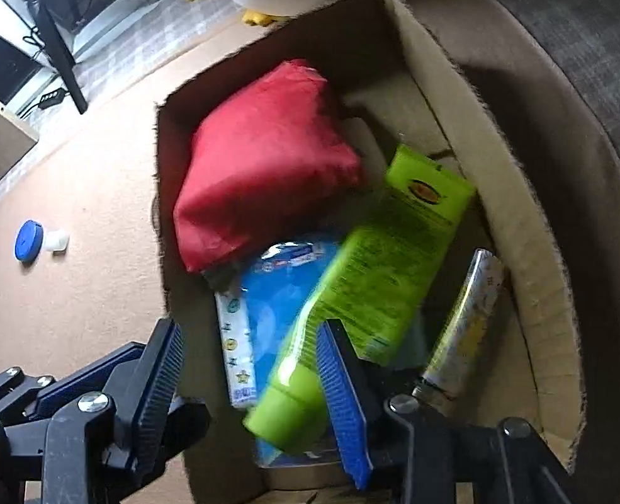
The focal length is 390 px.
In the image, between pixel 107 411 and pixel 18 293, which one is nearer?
pixel 107 411

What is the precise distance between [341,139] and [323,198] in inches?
1.24

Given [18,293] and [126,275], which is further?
[18,293]

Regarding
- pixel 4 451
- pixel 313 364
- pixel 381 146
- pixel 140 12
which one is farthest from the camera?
pixel 140 12

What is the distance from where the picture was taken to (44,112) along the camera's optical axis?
46.1cm

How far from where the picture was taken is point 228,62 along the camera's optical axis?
0.221 metres

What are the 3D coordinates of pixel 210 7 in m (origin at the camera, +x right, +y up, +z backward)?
(-0.101, 0.270, -0.359)

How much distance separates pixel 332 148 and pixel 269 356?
10.0 centimetres

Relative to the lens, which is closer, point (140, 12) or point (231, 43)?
point (231, 43)

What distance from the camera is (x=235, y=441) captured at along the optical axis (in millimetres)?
189

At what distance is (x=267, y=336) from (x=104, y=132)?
0.315m

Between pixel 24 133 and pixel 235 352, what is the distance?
47.5cm

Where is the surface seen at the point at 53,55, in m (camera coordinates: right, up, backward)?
(-0.297, 0.234, -0.345)

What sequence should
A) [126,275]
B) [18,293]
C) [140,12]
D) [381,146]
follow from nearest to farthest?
[381,146] → [126,275] → [18,293] → [140,12]

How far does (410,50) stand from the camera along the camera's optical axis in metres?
0.208

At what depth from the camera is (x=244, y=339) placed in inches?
7.69

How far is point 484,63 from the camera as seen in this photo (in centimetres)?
22.1

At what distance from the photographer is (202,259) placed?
195 mm

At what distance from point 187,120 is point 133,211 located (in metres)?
0.106

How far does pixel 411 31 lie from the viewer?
18.9 centimetres

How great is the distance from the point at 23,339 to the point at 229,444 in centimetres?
30.1

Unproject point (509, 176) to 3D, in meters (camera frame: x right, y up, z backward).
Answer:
(0.086, 0.030, -0.148)

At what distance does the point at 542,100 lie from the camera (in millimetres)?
199
